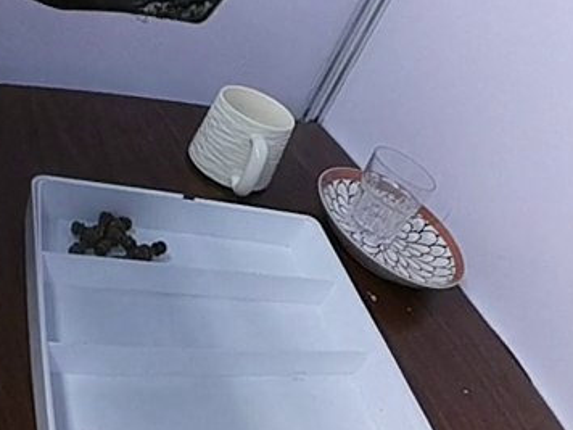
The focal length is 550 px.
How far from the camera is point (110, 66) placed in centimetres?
69.2

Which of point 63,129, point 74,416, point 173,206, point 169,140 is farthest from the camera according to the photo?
point 169,140

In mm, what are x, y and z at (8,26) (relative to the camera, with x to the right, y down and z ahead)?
(-327, -236, 576)

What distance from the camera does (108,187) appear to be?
43.7 centimetres

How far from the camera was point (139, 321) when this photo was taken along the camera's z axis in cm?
39.0

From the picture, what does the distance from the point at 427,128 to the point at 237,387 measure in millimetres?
517

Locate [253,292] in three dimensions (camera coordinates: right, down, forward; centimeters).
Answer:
(-2.8, 6.6, 46.6)

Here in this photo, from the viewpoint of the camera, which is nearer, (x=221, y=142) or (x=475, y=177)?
(x=221, y=142)

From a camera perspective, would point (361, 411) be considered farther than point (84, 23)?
No

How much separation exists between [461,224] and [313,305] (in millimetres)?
315

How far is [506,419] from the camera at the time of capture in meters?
0.512

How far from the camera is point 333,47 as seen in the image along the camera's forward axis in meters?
0.874

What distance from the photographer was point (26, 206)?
1.356ft

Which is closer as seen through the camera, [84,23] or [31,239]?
[31,239]

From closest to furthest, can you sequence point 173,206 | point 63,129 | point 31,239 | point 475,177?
point 31,239
point 173,206
point 63,129
point 475,177

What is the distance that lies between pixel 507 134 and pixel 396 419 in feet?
1.406

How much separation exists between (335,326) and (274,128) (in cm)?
25.1

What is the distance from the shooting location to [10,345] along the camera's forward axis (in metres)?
0.323

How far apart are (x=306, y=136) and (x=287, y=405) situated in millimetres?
502

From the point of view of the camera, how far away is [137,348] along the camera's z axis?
339 mm

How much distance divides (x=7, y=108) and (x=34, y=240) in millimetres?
255

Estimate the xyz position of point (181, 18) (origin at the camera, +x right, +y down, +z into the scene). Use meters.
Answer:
(-0.029, -0.056, 0.147)

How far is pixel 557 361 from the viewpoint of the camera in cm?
59.5
